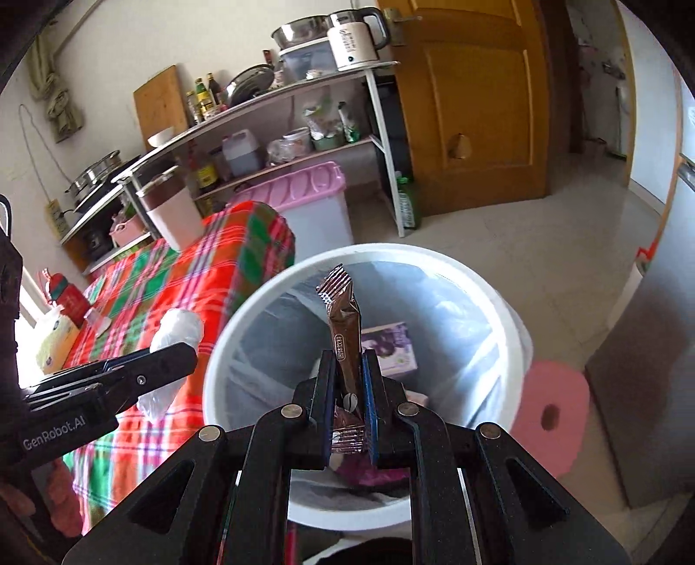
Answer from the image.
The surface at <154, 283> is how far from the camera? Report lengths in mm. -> 349 millimeters
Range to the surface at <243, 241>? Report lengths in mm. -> 378 millimeters
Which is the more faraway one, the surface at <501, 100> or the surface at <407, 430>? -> The surface at <501, 100>
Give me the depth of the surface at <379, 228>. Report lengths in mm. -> 1200 millimeters
